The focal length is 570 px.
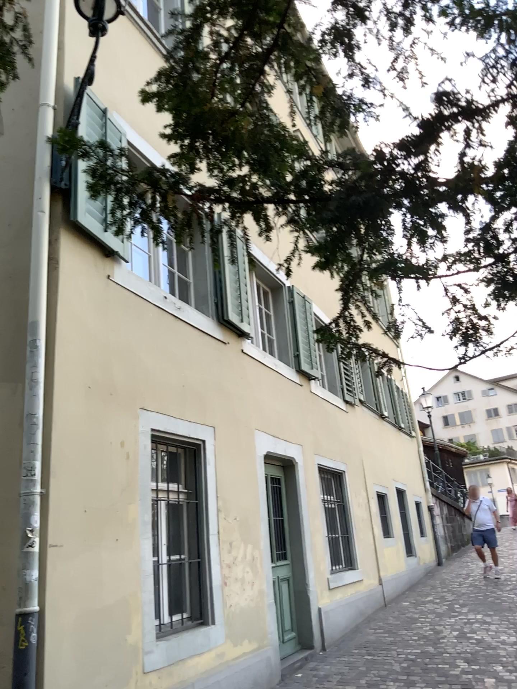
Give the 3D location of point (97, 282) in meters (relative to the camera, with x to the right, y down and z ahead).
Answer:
(-1.16, -0.43, 4.09)

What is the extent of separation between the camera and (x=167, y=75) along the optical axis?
1781mm

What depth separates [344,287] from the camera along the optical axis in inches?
77.2

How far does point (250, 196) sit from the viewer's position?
1816 mm

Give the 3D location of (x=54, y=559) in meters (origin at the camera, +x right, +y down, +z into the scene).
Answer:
(-1.14, 1.20, 3.17)

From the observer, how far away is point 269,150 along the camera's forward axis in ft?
6.50

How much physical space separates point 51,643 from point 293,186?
273cm

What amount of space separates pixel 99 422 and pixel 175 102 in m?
2.50

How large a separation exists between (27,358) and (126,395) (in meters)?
0.85

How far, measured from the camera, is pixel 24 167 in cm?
384

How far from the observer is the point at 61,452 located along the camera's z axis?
339 centimetres

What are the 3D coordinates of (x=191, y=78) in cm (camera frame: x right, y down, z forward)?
(-22, -83, 180)

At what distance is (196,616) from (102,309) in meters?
2.52

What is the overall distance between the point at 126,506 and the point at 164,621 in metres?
0.95

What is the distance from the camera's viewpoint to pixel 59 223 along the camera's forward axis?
12.3 ft

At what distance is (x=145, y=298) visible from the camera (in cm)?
465

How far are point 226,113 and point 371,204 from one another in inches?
56.3

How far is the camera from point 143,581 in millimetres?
3855
